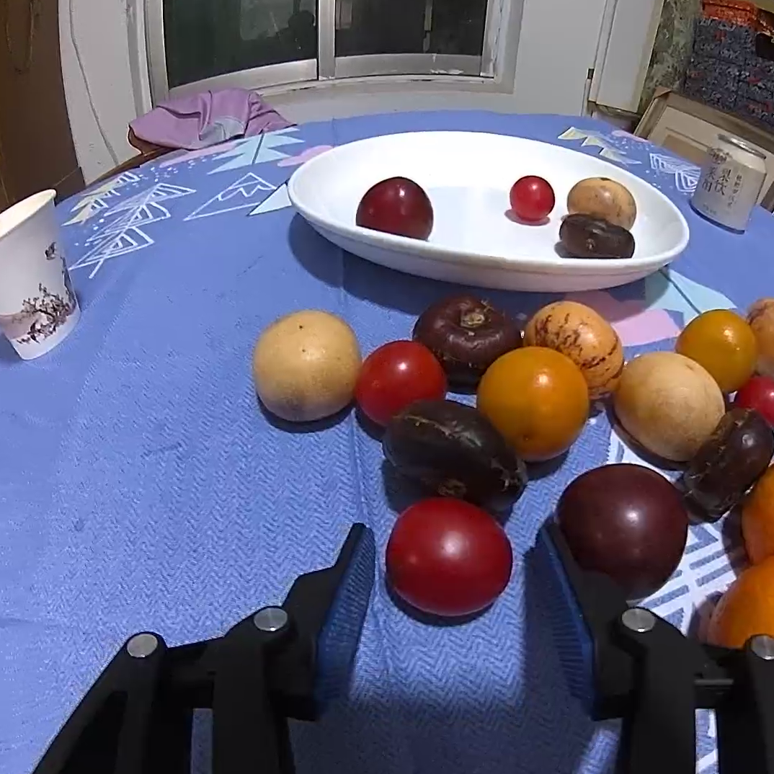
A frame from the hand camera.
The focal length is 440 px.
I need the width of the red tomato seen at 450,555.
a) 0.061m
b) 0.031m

b

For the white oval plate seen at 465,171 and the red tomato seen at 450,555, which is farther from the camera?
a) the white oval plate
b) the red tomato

a

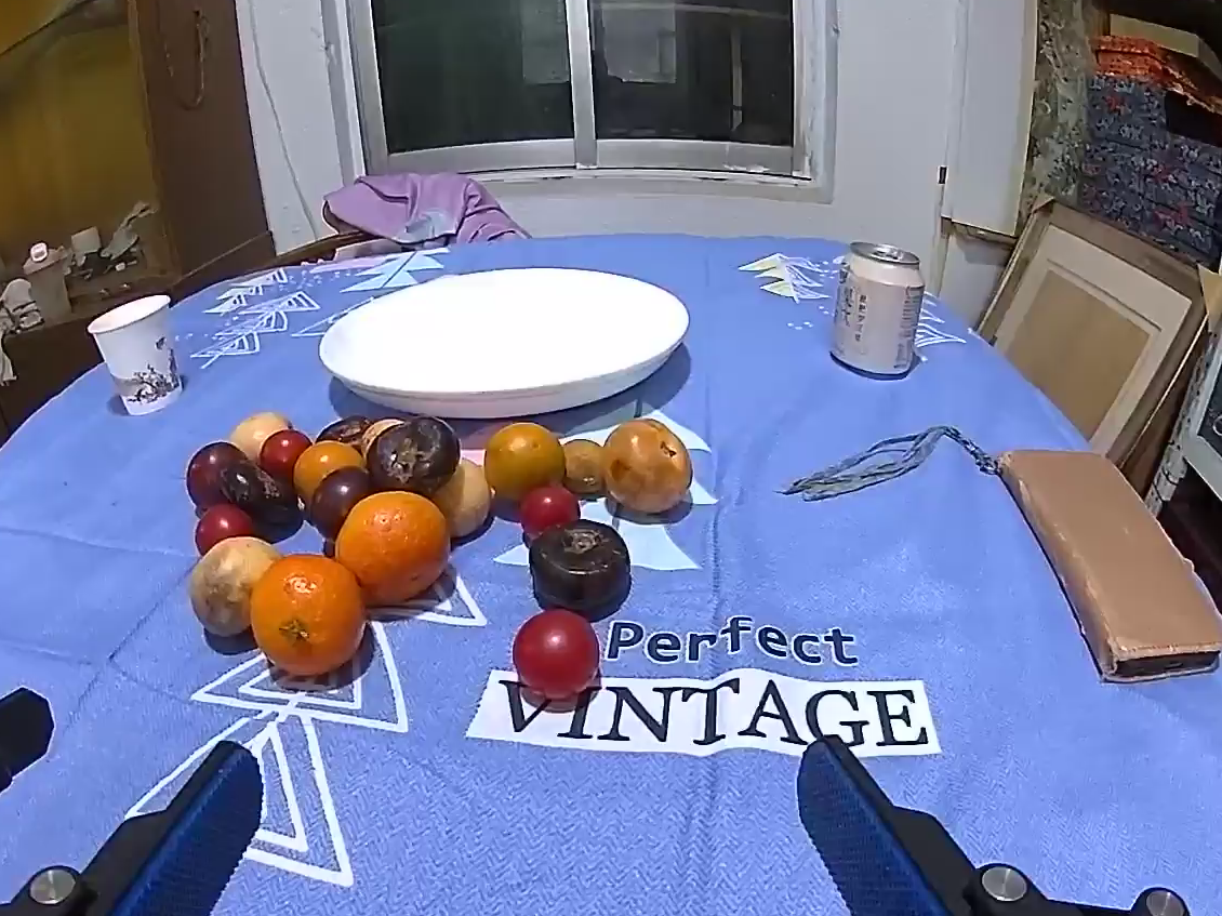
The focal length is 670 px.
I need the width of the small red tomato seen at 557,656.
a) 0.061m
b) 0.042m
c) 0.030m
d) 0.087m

c

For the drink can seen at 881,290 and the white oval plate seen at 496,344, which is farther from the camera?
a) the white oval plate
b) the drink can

a

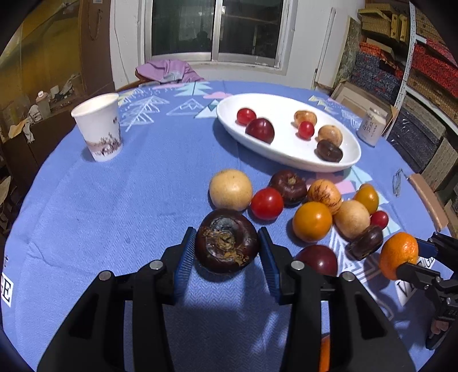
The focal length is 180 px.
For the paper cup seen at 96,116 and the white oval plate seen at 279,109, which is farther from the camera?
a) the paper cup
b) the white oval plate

b

